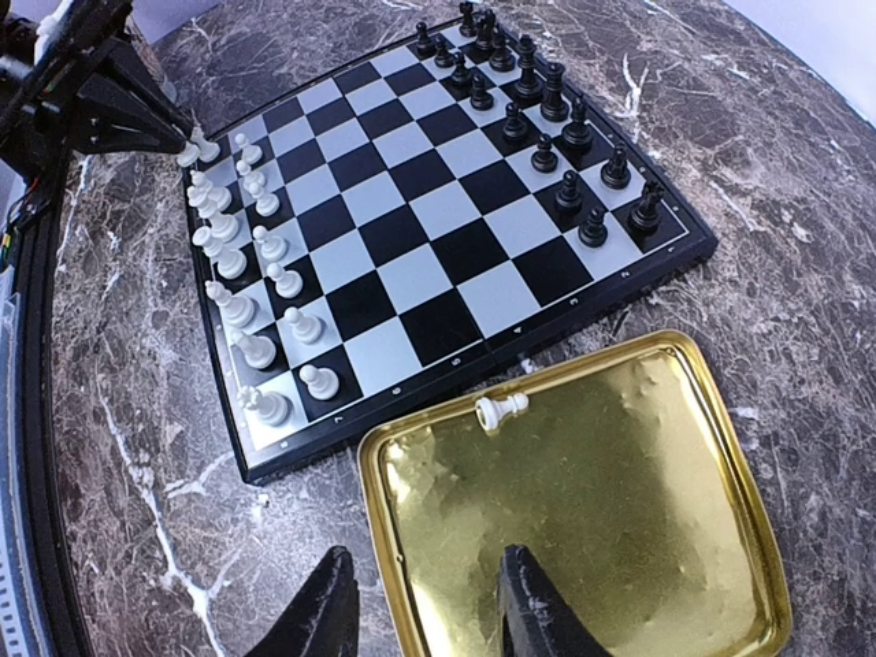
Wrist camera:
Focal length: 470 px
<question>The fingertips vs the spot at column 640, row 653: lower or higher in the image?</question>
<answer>higher</answer>
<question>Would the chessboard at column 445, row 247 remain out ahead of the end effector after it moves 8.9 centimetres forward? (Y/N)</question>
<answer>Y</answer>
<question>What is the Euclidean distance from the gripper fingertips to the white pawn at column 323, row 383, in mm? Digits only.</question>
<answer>140</answer>
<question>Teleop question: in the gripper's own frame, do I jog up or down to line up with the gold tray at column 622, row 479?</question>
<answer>down</answer>
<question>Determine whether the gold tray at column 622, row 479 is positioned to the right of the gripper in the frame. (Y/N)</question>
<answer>Y</answer>
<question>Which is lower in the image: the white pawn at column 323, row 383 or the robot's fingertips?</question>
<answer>the robot's fingertips</answer>
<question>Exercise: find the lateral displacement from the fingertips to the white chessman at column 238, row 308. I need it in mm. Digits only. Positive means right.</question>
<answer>-106</answer>
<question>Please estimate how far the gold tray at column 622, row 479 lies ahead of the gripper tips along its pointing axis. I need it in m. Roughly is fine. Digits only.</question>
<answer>0.09</answer>
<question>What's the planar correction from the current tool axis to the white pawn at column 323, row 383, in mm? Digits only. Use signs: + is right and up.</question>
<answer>-50, -32</answer>
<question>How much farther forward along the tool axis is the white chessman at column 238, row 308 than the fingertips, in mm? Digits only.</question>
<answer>168</answer>
